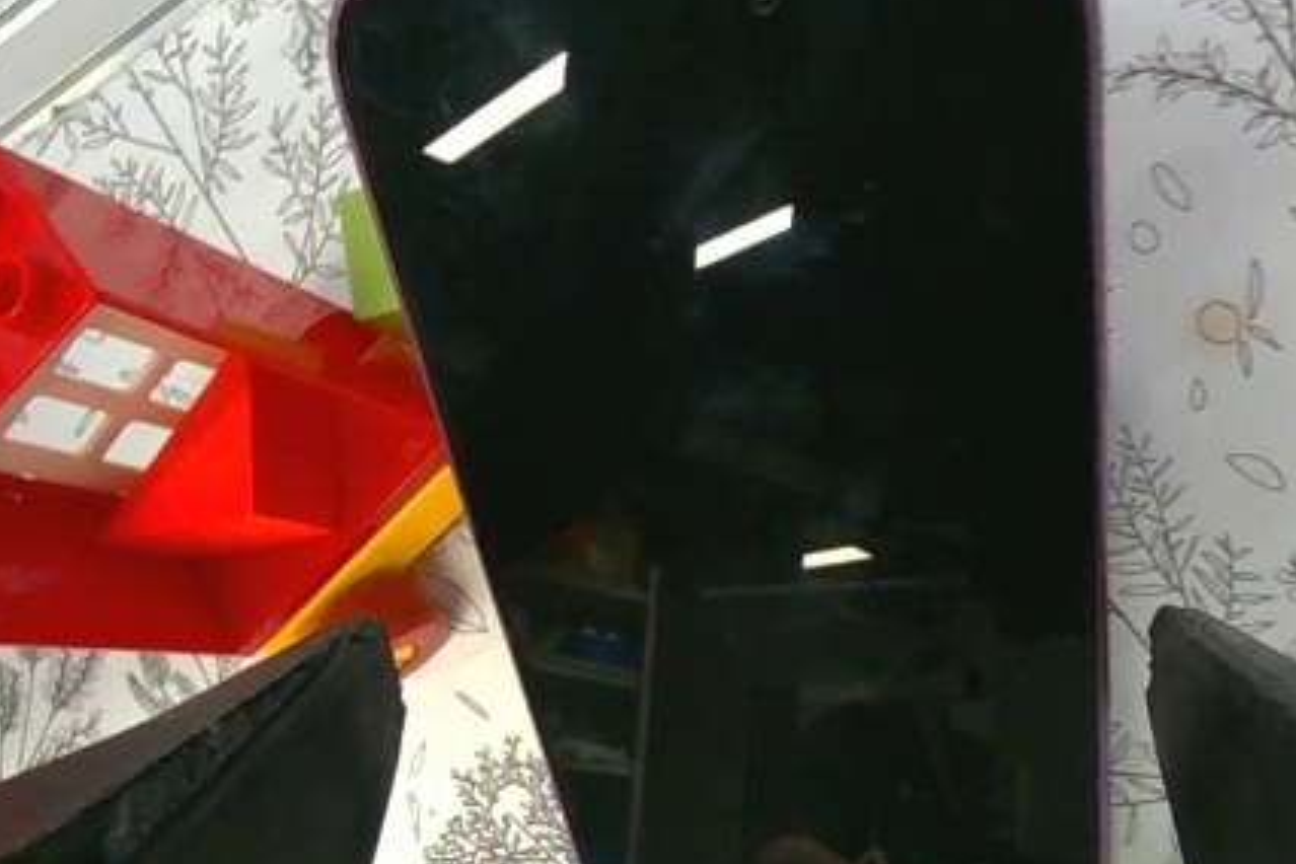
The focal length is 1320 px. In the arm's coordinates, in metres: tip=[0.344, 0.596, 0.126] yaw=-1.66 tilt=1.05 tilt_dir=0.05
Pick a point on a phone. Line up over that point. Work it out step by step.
Phone: pixel (725, 114)
Where the gripper would land: (775, 639)
Offset right in the image ≈ 0.005 m, after correcting for the viewing angle (in raw pixels, the point is left of the landing spot)
Offset up in the image ≈ 0.046 m
Image right, in the arm's axes = (cos(yaw), sin(yaw)) = (cos(-1.66), sin(-1.66)) = (-0.089, -0.996)
Image up, in the arm's axes = (-sin(yaw), cos(yaw)) = (0.996, -0.089)
Move = offset right × image right + offset up × image up = 0.005 × (-0.089, -0.996) + 0.046 × (0.996, -0.089) = (0.045, -0.009) m
New position = tip + move = (0.344, 0.596) + (0.045, -0.009) = (0.389, 0.587) m
Length of the move = √(0.045² + (-0.009)²) = 0.046 m
Lined up to begin with (within 0.02 m)? 0.046 ≥ 0.02, so no
